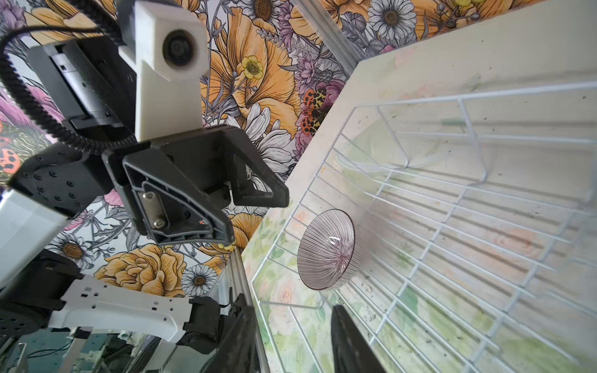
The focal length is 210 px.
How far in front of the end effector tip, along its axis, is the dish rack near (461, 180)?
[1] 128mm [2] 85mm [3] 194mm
3
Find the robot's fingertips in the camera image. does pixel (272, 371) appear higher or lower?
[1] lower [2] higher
1
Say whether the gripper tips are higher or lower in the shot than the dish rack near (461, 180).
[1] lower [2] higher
1
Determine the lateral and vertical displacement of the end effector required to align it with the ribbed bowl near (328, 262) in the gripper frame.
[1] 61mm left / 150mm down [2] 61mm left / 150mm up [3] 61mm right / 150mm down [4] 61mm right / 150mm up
3
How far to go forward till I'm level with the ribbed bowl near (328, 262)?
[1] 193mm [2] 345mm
1
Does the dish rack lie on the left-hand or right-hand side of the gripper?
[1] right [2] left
1
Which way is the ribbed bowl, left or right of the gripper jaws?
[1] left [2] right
2
